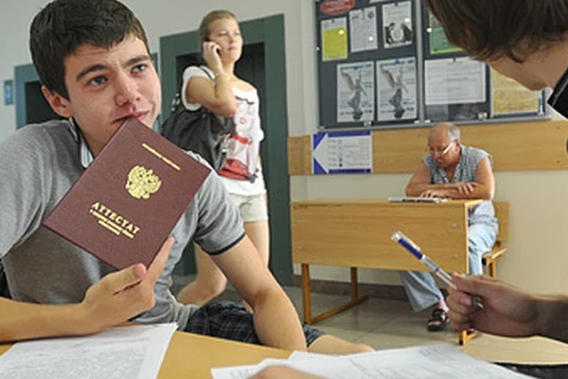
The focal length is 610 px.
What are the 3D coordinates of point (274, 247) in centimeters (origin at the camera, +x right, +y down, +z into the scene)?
(-7, 43, 452)

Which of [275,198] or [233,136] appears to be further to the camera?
[275,198]

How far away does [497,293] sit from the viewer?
87 centimetres

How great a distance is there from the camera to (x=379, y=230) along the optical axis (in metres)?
3.27

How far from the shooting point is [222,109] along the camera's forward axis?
8.96 feet

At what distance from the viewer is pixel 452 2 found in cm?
75

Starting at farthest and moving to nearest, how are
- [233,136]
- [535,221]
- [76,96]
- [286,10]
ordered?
[286,10] → [535,221] → [233,136] → [76,96]

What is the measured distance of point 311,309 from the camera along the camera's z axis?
3.77 meters

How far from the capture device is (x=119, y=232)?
0.92m

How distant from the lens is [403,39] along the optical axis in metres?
3.85

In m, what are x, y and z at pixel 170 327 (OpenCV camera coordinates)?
(-0.18, 0.22, 0.96)

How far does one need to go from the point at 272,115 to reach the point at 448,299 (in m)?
3.61

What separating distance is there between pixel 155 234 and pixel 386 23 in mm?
3252

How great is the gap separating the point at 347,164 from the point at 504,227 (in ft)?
3.55

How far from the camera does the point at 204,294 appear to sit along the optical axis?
238 centimetres

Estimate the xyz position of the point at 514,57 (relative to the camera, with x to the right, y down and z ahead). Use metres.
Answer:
(0.29, -0.17, 0.78)

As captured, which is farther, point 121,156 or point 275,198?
point 275,198

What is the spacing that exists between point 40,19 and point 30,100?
528cm

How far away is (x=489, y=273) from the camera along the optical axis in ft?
11.4

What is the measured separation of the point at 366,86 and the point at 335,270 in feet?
4.16

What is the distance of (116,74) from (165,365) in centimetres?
63

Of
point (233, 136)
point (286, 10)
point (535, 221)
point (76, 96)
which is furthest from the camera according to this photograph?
point (286, 10)

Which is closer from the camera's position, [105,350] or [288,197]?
[105,350]
